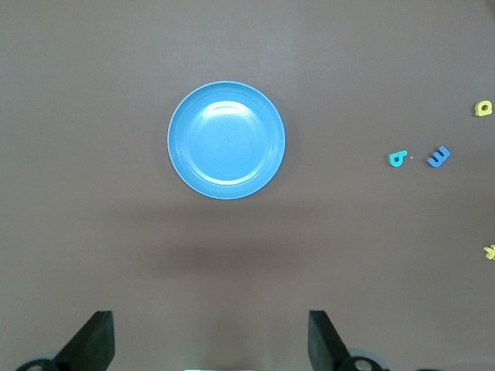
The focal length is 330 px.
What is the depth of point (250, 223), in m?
0.61
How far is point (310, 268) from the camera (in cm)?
63.1
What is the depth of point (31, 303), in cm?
63.7
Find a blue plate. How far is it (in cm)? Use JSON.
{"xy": [225, 131], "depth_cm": 56.9}
